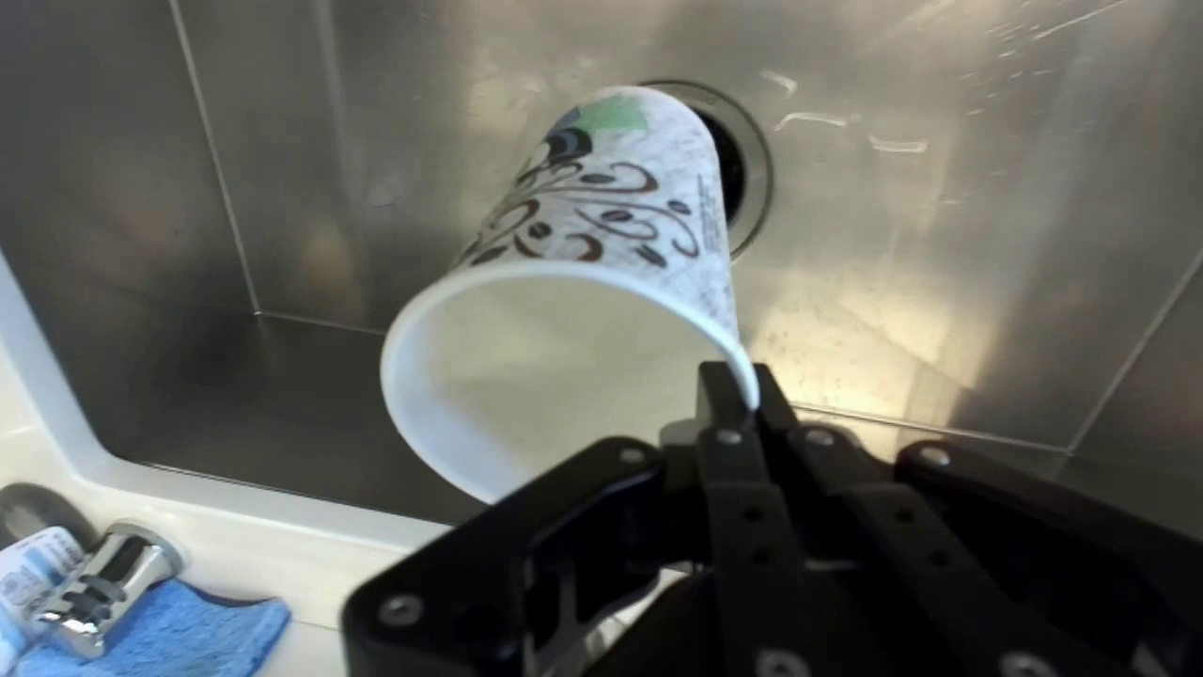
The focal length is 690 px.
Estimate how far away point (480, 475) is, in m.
0.184
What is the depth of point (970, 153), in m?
0.352
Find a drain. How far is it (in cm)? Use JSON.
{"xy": [737, 137], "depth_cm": 37.1}
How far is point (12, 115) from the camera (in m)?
0.316
